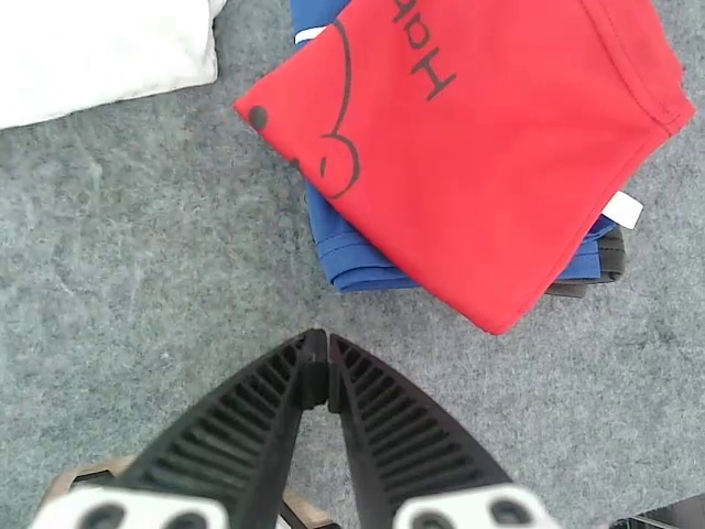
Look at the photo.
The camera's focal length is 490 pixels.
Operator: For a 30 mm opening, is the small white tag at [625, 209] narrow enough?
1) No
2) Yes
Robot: 2)
